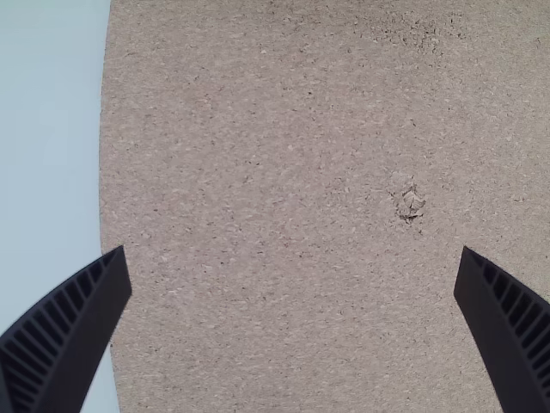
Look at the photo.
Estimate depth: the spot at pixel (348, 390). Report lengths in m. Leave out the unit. 0.180
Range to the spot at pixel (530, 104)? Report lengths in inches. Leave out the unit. 7.1
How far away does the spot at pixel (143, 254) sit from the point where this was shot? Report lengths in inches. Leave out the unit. 6.8
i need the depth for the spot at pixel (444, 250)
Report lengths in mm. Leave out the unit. 180
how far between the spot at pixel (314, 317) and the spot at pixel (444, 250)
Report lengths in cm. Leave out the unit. 5.8
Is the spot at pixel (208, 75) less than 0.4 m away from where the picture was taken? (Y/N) Y
